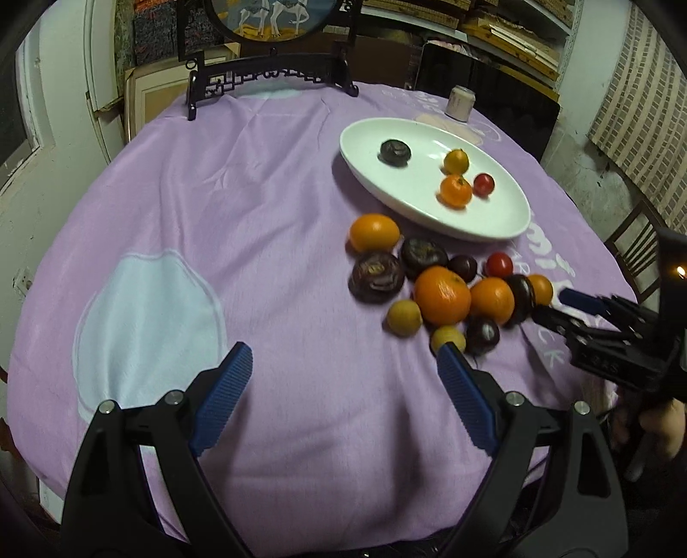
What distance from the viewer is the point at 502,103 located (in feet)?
4.441

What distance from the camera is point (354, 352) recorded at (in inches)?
6.53

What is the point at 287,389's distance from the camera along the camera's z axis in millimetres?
144

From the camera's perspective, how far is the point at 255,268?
0.627ft

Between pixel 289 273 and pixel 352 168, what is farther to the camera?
pixel 352 168

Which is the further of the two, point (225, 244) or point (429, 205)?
point (429, 205)

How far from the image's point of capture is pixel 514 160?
437 mm

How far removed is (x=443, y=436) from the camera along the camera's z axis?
13.3 centimetres

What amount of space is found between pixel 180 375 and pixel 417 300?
166mm

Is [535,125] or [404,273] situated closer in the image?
[404,273]

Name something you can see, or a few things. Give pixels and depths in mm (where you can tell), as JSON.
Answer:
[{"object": "white oval ceramic plate", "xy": [412, 202]}, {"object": "small yellow round fruit", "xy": [448, 338]}, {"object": "dark purple fruit", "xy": [395, 151], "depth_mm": 295}, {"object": "red cherry tomato", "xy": [484, 183], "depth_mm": 288}, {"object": "yellow-orange fruit", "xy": [456, 160], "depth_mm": 302}, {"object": "purple fleece tablecloth", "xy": [258, 206], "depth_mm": 234}]

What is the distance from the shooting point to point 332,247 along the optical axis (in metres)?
0.216

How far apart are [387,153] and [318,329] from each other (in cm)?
23.4

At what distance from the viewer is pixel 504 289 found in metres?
0.175

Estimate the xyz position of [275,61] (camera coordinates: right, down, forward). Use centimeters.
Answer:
(-15.0, -46.1, 42.5)

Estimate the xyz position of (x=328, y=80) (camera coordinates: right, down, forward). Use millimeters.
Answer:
(-39, -486, 539)

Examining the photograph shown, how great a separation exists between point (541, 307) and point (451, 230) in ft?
0.346

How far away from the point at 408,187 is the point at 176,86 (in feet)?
4.328
